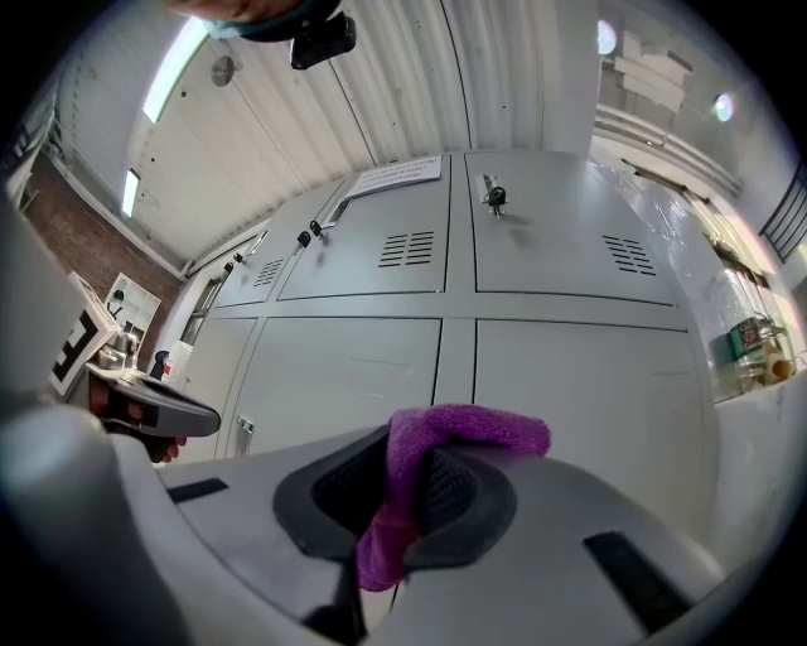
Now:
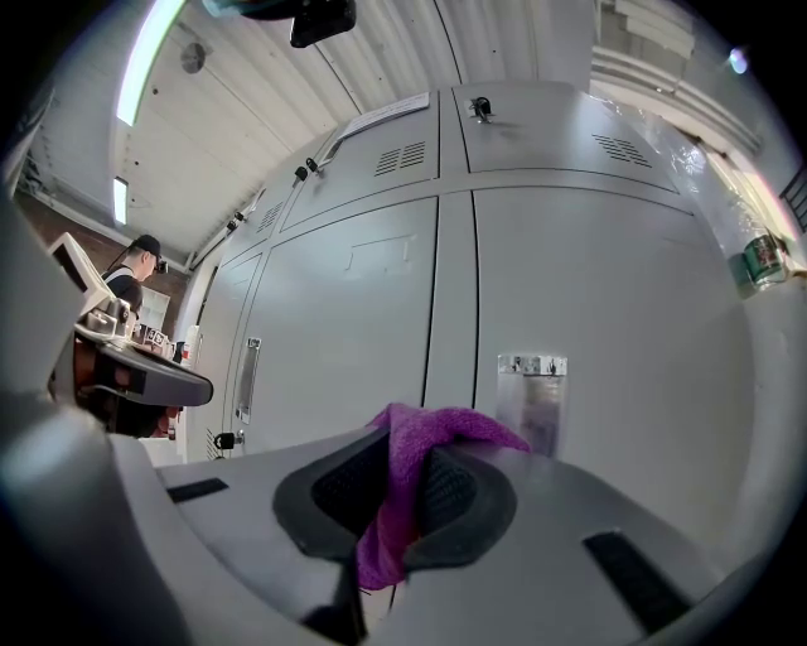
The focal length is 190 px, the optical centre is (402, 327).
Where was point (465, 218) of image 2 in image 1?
[466, 357]
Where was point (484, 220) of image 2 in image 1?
[484, 363]
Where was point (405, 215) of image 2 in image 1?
[406, 335]
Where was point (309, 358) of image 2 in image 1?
hidden
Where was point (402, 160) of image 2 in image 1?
[409, 254]
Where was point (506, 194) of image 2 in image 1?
[509, 331]
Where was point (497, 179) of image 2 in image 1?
[503, 307]
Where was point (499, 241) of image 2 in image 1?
[495, 392]
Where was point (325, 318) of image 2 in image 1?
[320, 432]
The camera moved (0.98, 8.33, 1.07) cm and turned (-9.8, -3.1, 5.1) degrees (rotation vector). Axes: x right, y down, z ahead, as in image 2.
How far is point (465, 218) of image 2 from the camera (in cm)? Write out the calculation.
Match in image 1: (466, 357)
Lens distortion: too large to triangulate
Depth ~ 14.0 cm
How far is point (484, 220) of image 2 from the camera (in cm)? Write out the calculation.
Match in image 1: (484, 363)
Lens distortion: too large to triangulate
Depth ~ 13.4 cm
